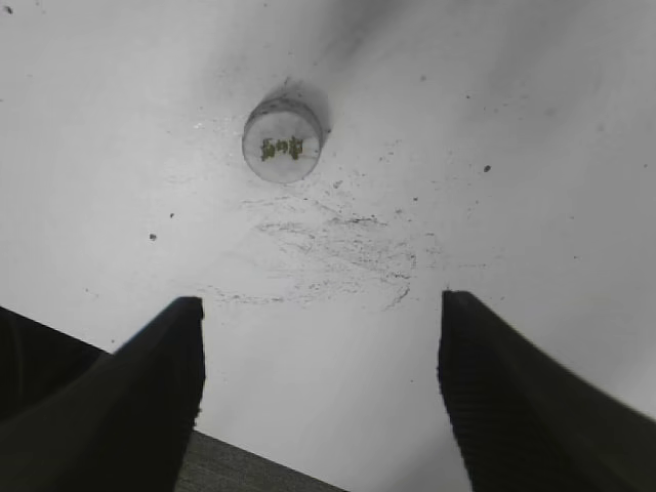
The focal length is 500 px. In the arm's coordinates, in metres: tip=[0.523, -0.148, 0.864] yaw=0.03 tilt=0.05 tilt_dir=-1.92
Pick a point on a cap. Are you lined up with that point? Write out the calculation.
Cap: pixel (282, 142)
Where the gripper would land: (325, 186)
Error right in the image ≈ -0.016 m
Error up in the image ≈ 0.023 m
Image right, in the arm's axes = (cos(yaw), sin(yaw)) = (cos(0.03), sin(0.03)) = (1.000, 0.030)
Image up, in the arm's axes = (-sin(yaw), cos(yaw)) = (-0.030, 1.000)
Move = error right × image right + error up × image up = -0.016 × (1.000, 0.030) + 0.023 × (-0.030, 1.000) = (-0.017, 0.023) m
New position = tip + move = (0.523, -0.148) + (-0.017, 0.023) = (0.506, -0.125) m
Distance to move = √((-0.017)² + 0.023²) = 0.029 m
Lined up (within 0.02 m)? 0.029 ≥ 0.02, so no
